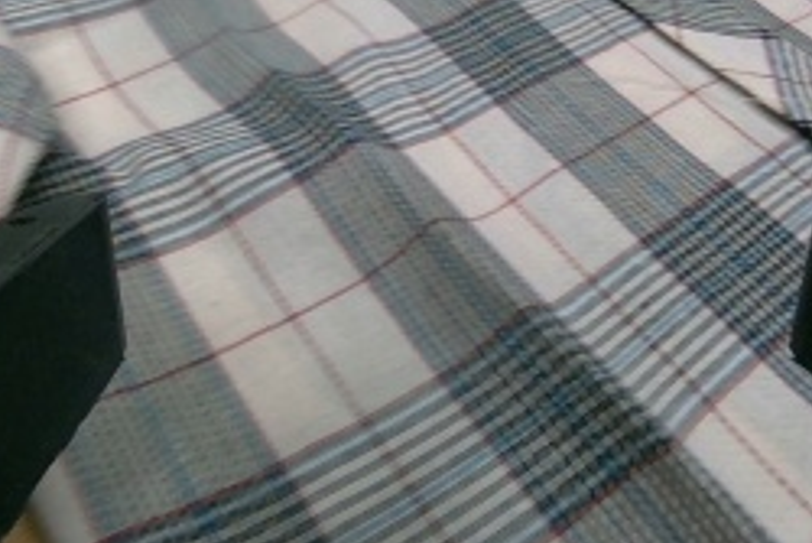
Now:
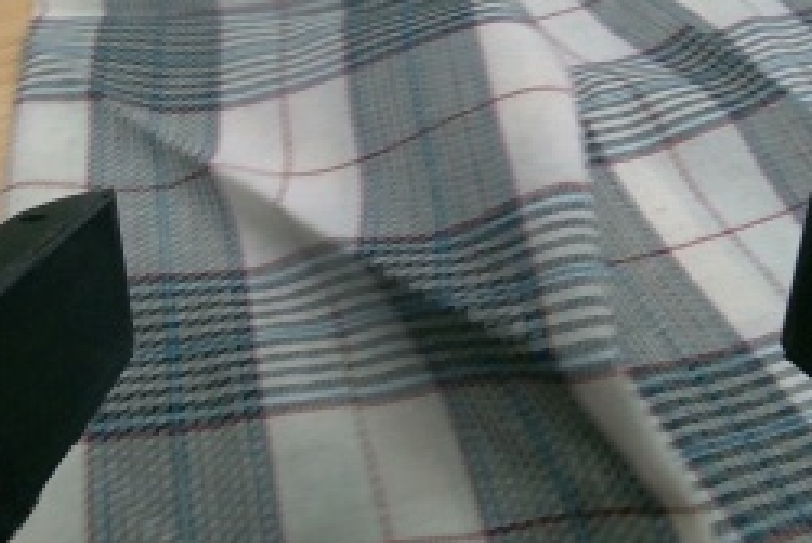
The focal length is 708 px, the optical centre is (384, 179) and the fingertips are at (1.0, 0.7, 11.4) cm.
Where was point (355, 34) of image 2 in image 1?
out of view
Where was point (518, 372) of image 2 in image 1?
out of view
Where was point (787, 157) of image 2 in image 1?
[361, 217]
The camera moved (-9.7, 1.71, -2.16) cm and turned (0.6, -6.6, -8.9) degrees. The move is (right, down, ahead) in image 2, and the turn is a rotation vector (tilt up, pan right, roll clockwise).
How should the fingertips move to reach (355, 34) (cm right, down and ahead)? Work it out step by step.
In image 1: out of view, so can't triangulate
Depth ≈ 20.7 cm
Right of the camera = (x - centre x) * depth / focal length = (355 - 384) * 20.7 / 708 = -0.8 cm
Down from the camera = (y - centre y) * depth / focal length = (34 - 179) * 20.7 / 708 = -4.2 cm
From the fingertips = (right, down, depth) - fingertips = (-0.8, -4.2, 20.7) - (1.0, 0.7, 11.4) = (-1.8, -4.9, 9.3) cm
Between the fingers? no
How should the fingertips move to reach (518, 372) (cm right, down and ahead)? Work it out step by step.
In image 1: out of view, so can't triangulate
Depth ≈ 15.0 cm
Right of the camera = (x - centre x) * depth / focal length = (518 - 384) * 15.0 / 708 = 2.8 cm
Down from the camera = (y - centre y) * depth / focal length = (372 - 179) * 15.0 / 708 = 4.1 cm
From the fingertips = (right, down, depth) - fingertips = (2.8, 4.1, 15.0) - (1.0, 0.7, 11.4) = (1.8, 3.4, 3.6) cm
Between the fingers? no
